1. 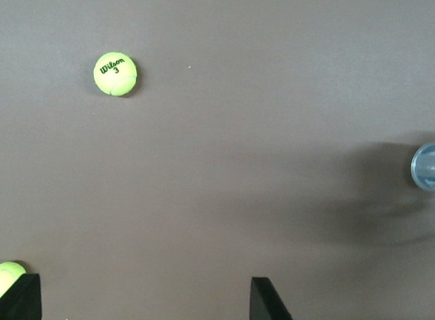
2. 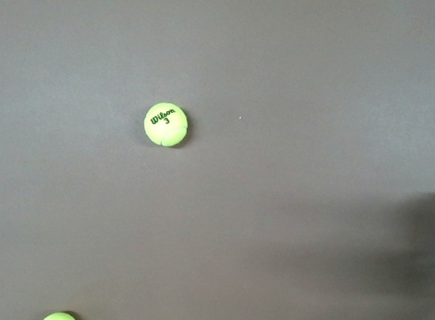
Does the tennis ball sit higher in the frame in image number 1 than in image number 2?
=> yes
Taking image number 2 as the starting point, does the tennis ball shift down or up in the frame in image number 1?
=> up
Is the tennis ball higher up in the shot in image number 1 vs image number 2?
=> yes
